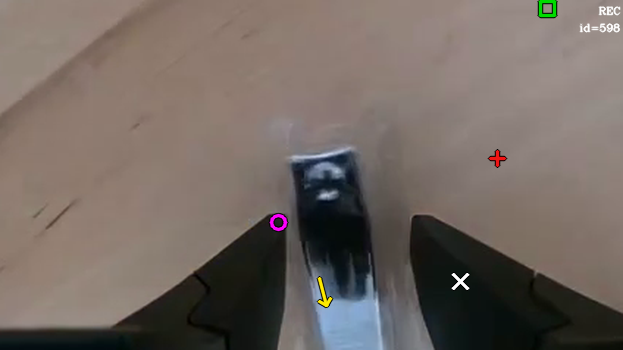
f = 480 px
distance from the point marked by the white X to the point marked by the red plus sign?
about 0.048 metres
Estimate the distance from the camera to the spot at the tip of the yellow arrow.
about 0.120 metres
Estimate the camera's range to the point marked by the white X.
about 0.079 metres
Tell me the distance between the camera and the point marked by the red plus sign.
about 0.117 metres
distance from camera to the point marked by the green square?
about 0.112 metres
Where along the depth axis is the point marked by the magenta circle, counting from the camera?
about 0.102 metres
